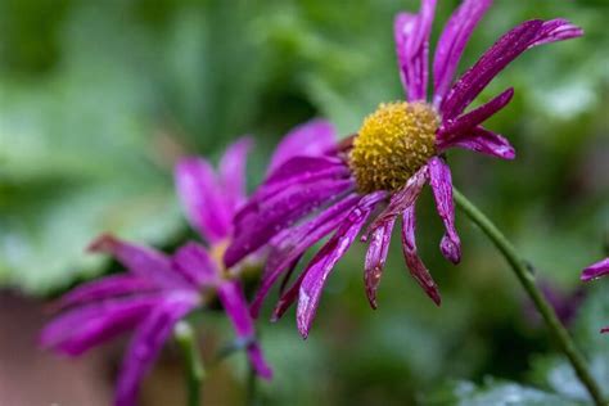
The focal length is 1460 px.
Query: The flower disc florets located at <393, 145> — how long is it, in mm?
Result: ~16 mm
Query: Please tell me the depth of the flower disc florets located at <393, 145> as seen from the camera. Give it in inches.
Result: ~8.3 in
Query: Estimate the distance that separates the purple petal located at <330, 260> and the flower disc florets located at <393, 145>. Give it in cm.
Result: ~2.6 cm
